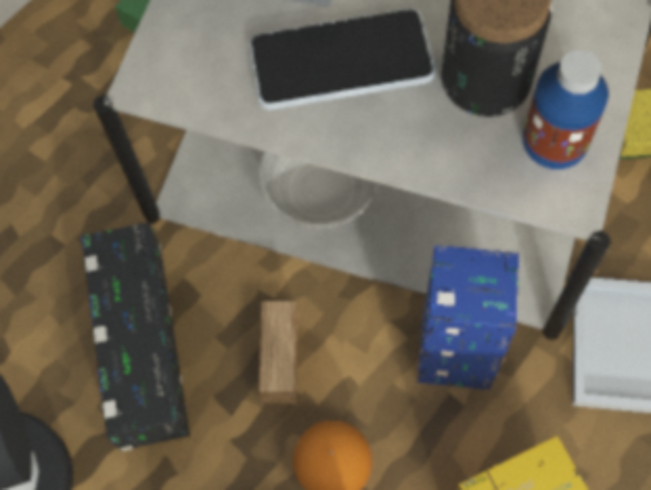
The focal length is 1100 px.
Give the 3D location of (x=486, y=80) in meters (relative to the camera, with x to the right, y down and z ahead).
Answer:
(0.128, -0.130, 0.867)

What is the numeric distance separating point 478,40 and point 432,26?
0.475ft

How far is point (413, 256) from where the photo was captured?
3.751ft

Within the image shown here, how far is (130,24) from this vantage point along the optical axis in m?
1.244

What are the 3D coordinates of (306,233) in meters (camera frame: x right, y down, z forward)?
(-0.020, -0.012, 1.156)

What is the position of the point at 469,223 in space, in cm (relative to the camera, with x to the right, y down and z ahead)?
(15.1, -2.3, 115.5)

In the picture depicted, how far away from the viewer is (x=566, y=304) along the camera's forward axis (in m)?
1.010

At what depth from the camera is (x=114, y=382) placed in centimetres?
103.9

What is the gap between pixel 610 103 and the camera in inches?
36.60

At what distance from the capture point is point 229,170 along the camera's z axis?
3.891 ft

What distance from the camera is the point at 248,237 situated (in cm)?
115.7

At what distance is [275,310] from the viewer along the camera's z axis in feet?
3.556

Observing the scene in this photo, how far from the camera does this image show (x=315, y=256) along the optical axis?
1147 mm
